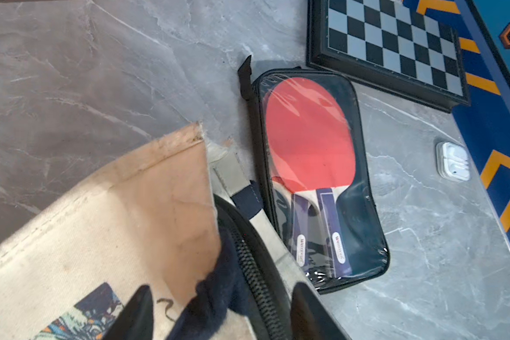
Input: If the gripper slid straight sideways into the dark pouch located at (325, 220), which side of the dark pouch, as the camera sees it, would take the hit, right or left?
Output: left
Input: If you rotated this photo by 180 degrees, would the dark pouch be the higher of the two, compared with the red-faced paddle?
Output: yes
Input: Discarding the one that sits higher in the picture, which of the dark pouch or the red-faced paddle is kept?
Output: the dark pouch
